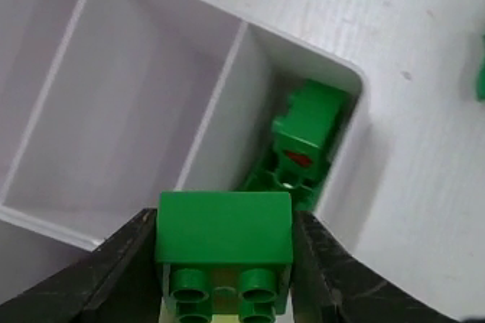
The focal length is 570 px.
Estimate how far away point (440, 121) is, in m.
0.271
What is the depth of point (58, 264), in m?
0.243
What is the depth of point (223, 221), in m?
0.131
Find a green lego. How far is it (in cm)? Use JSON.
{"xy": [224, 242], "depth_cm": 12.8}
